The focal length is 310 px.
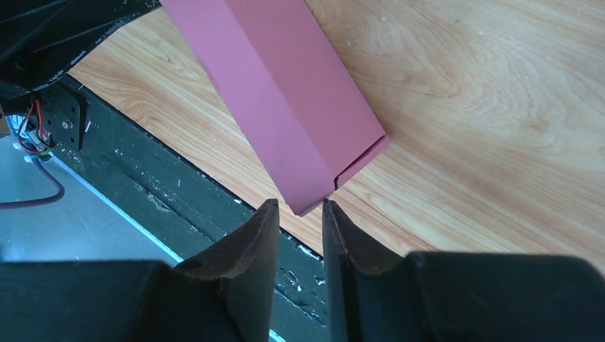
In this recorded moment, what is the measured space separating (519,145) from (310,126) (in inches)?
4.94

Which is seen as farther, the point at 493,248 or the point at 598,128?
the point at 493,248

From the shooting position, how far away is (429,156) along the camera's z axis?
0.655ft

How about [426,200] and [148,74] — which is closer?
[426,200]

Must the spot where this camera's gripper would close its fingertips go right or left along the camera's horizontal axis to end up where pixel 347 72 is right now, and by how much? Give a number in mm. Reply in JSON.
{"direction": "right", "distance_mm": 36}

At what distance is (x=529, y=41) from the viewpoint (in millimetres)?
158

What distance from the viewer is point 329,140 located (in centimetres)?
15.3

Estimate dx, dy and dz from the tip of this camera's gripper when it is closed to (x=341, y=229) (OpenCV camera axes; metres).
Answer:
(0.020, 0.002, -0.049)

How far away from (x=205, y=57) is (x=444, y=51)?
13.3 cm

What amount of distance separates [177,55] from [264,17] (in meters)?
0.14

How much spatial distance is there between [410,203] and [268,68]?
0.14 meters

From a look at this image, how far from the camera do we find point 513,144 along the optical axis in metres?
0.18

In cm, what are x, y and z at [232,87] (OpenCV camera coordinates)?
(-3.1, -3.8, 14.4)

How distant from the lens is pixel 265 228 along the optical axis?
104mm

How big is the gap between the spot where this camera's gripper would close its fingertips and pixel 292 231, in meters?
0.13

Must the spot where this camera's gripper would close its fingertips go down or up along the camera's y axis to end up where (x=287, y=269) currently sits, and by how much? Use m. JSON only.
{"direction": "down", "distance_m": 0.076}

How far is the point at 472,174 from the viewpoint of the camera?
0.630 feet

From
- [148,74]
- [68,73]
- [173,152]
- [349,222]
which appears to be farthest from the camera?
[68,73]

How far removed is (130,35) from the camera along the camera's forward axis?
0.27 metres

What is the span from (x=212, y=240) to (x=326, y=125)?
211mm

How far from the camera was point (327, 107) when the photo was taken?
0.527ft

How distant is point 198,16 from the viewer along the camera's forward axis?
0.14m

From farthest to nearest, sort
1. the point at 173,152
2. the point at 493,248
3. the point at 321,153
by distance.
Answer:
the point at 173,152, the point at 493,248, the point at 321,153

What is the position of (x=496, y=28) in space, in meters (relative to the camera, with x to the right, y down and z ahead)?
(0.106, -0.076, 0.162)

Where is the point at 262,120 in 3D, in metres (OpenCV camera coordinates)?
(-0.018, -0.023, 0.145)

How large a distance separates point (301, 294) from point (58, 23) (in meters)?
0.26

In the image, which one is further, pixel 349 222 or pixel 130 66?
pixel 130 66
